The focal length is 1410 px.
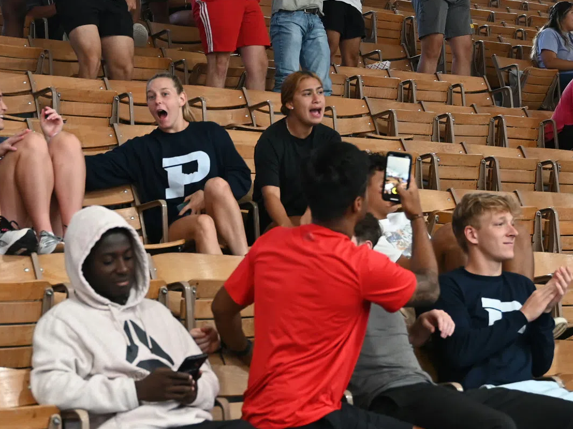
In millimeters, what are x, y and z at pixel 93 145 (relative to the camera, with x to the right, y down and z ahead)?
(-949, -336, 6881)

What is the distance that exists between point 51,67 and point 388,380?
4196 millimetres

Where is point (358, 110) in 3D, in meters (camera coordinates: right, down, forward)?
(0.42, -0.62, 8.29)

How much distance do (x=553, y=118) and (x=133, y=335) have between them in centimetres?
592

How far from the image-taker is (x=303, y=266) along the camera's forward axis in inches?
155

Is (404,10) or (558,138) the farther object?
(404,10)

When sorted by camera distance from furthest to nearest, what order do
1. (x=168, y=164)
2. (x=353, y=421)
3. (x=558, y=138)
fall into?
(x=558, y=138), (x=168, y=164), (x=353, y=421)

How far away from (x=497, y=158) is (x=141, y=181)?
2.70 metres

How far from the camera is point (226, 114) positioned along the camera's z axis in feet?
25.4

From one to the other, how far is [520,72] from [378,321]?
691 centimetres

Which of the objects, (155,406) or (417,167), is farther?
(417,167)

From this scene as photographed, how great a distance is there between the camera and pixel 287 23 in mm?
8543

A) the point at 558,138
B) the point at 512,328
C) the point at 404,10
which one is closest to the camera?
the point at 512,328

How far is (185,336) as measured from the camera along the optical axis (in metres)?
4.32

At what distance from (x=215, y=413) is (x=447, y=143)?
4.17m

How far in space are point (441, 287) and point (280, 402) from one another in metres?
1.08

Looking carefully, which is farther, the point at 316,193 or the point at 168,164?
the point at 168,164

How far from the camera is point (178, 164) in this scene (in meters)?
6.05

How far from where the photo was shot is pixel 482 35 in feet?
41.1

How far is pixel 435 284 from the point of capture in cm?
478

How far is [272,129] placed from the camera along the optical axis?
6219 millimetres

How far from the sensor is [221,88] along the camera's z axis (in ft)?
26.2

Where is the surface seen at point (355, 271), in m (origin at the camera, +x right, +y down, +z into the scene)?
(0.19, 0.15, 3.90)
